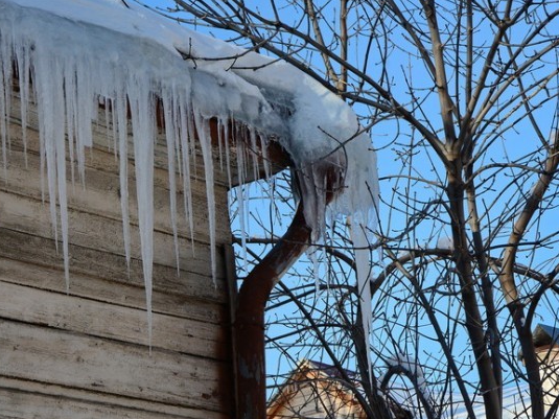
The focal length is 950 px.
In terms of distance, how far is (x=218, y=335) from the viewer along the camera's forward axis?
3744mm

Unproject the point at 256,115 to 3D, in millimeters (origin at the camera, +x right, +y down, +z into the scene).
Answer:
(-87, -358, 3599)

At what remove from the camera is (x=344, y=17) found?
6.93 metres

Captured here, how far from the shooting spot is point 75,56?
320cm

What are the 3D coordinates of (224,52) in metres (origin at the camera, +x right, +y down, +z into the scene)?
(-0.21, -0.60, 3.62)

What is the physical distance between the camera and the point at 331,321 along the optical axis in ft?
17.8

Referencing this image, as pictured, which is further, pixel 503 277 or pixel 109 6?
pixel 503 277

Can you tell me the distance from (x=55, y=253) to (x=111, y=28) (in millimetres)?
814

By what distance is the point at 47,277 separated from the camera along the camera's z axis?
10.9 ft

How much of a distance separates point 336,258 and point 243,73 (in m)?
2.11

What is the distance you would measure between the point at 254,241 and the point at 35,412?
128 inches

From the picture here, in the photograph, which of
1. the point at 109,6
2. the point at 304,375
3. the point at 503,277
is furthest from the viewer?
the point at 304,375

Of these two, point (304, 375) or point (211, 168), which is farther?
point (304, 375)

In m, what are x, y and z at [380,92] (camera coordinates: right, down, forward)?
(0.41, -0.48, 3.86)

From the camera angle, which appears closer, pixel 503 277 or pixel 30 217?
pixel 30 217

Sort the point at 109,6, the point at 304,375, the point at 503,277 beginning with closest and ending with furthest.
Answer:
the point at 109,6 → the point at 503,277 → the point at 304,375

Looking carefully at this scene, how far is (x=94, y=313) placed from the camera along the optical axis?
133 inches

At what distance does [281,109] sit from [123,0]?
728 mm

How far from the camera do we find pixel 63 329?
3.27 metres

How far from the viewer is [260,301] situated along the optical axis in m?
3.78

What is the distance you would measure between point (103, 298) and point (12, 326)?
1.25 feet

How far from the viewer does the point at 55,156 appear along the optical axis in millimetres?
3415

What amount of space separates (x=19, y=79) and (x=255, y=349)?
1.36 metres
